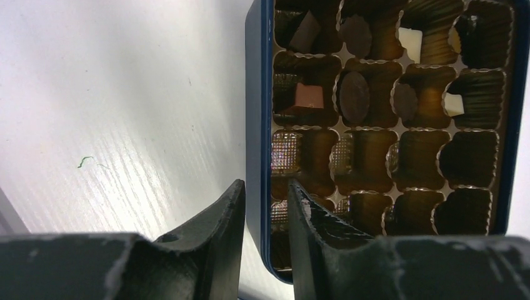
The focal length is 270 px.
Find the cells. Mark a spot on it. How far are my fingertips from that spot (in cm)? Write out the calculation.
Where the fingertips would meet: pixel (265, 184), depth ≈ 14.9 cm
Cells: pixel (465, 165), depth ≈ 19.9 cm
Forward = object depth - fingertip depth = 19.9 - 14.9 = 5.0 cm
Right of the fingertips ≈ 14.8 cm
Down from the fingertips ≈ -0.7 cm
Distance = √(forward² + right² + down²) = √(5.0² + 14.8² + (-0.7)²) = 15.6 cm
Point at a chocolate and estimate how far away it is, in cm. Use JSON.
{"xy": [308, 97], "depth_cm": 16.9}
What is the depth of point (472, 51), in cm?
19.0
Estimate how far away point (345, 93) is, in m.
0.18
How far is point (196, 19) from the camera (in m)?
0.18
